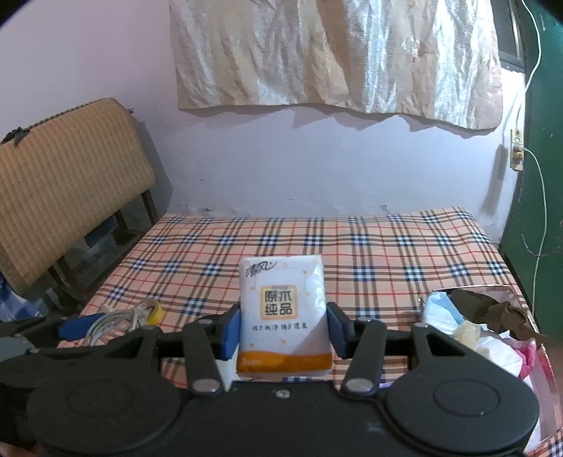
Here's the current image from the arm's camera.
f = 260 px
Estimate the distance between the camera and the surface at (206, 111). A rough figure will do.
~965 millimeters
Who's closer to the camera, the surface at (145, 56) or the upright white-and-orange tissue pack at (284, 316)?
the upright white-and-orange tissue pack at (284, 316)
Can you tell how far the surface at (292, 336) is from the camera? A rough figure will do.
~123 millimeters
